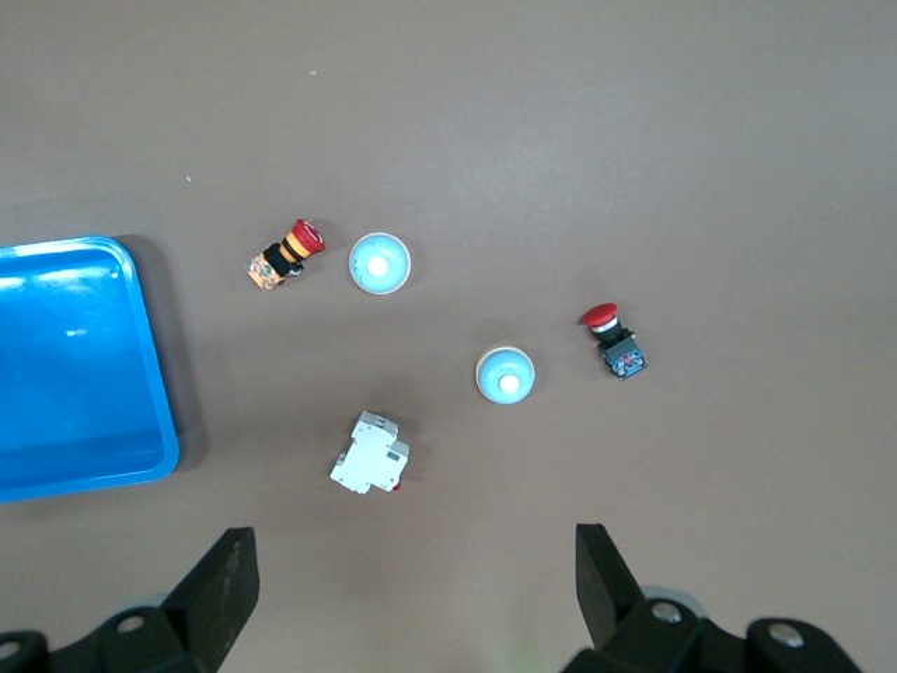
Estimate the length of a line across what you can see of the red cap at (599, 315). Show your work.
Real size ≈ 3.7 cm
Edges: (584, 323), (616, 307)
Size in pixels = √((616 - 584)² + (323 - 307)²) = 36 px
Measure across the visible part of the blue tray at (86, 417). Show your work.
Real size ≈ 26.1 cm
Edges: (58, 242), (91, 487)
Size in pixels = √((91 - 58)² + (487 - 242)²) = 247 px
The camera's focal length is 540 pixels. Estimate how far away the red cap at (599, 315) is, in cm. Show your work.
Depth = focal length · real size / size in pixels = 540 · 3.7 / 36 = 55.5 cm
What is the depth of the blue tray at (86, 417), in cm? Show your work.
Depth = focal length · real size / size in pixels = 540 · 26.1 / 247 = 57.1 cm
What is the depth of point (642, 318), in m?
0.596
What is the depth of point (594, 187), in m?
0.568
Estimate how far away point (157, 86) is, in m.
0.537
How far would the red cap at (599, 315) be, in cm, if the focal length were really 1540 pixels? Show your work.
Depth = focal length · real size / size in pixels = 1540 · 3.7 / 36 = 158.3 cm
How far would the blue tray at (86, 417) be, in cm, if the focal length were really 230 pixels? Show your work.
Depth = focal length · real size / size in pixels = 230 · 26.1 / 247 = 24.3 cm
